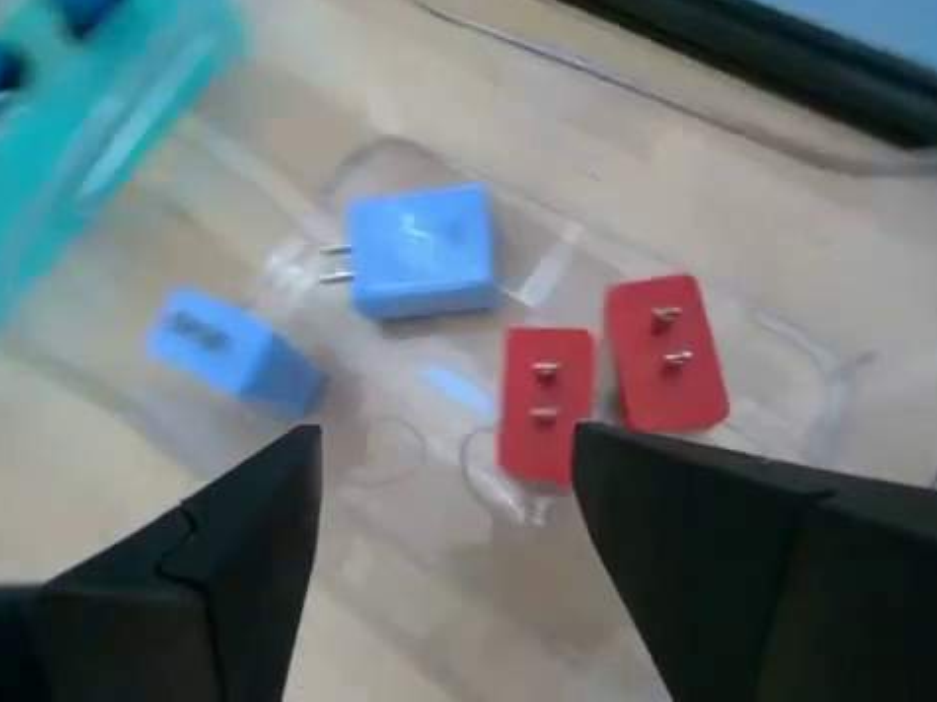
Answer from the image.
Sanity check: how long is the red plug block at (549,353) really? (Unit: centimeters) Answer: Probably 4.6 cm.
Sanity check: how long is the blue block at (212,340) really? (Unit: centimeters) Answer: Probably 7.1 cm.
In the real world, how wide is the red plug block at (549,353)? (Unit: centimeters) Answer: Around 2.5 cm across.
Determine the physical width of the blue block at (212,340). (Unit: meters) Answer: Close to 0.028 m.
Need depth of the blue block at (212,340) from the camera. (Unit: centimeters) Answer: That's 22.7 cm.
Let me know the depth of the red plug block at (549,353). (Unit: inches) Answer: Its depth is about 7.7 in.
